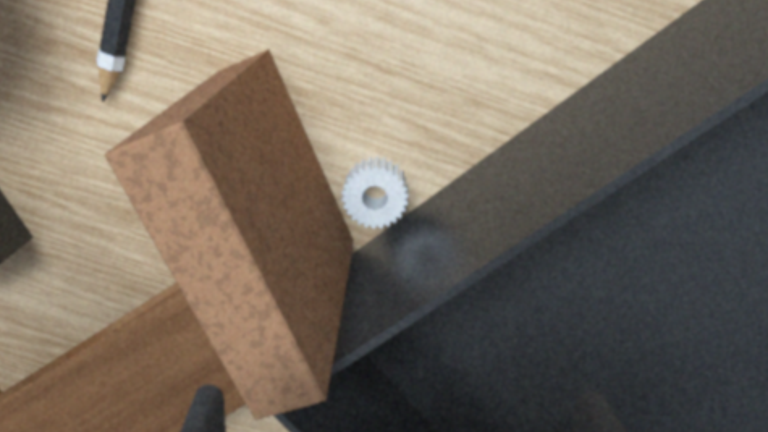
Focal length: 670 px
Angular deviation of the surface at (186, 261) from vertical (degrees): 90 deg
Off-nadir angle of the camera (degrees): 22 deg
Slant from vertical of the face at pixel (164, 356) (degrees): 72 deg
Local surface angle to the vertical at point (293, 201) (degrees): 0 deg
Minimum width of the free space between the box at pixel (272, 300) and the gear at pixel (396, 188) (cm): 0.4 cm
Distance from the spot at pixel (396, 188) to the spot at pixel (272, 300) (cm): 10.1 cm
